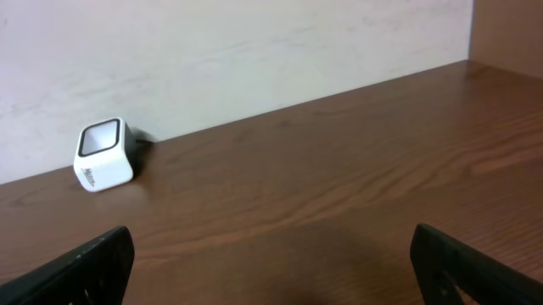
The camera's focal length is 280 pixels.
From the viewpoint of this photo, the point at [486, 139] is 37.5 cm away.
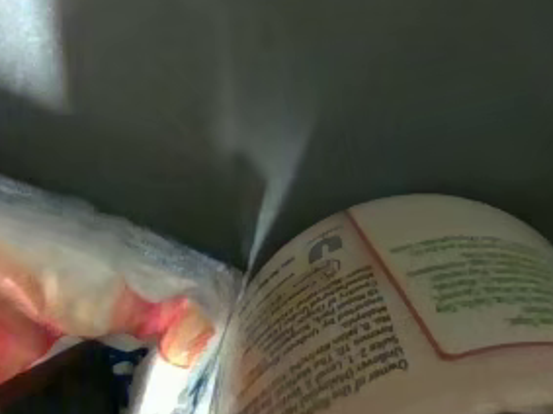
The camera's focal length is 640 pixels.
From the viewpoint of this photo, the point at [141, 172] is 10.4 cm away.
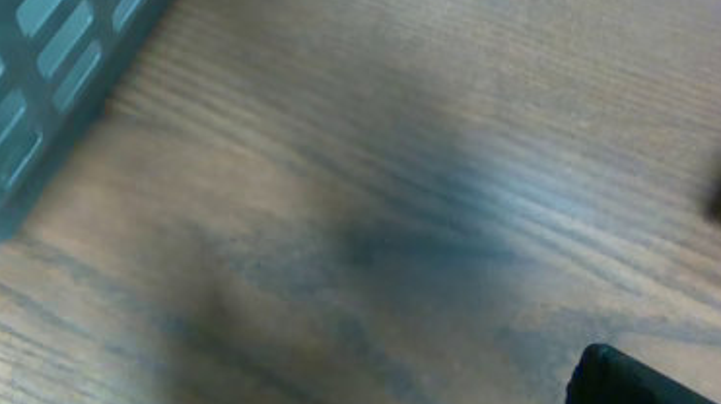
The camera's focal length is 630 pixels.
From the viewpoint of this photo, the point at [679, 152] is 27.7 cm away.
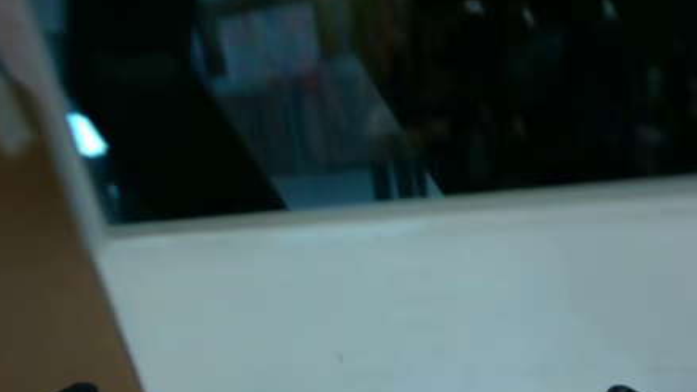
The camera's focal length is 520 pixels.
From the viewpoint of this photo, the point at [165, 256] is 72.5 cm away.
